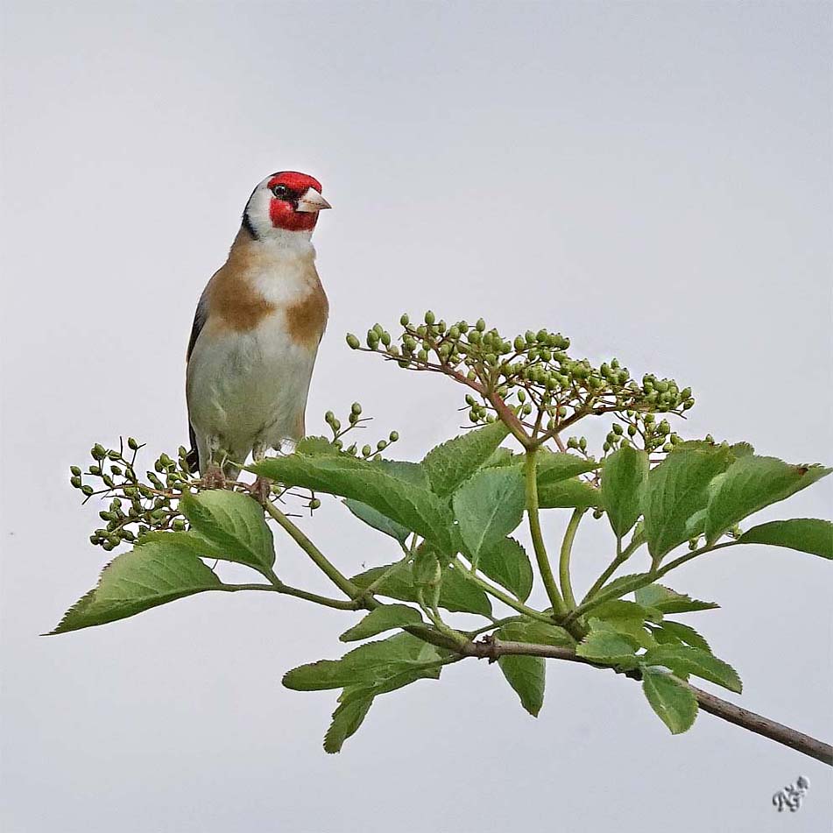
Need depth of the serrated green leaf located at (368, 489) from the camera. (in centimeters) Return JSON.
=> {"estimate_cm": 59.3}
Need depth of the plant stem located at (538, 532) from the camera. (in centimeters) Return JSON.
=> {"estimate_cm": 61.5}
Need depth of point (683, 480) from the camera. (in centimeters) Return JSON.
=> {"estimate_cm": 61.1}
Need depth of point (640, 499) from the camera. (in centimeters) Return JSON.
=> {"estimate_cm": 62.4}
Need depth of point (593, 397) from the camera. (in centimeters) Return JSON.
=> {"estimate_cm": 64.4}
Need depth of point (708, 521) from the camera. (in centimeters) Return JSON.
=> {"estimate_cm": 61.7}
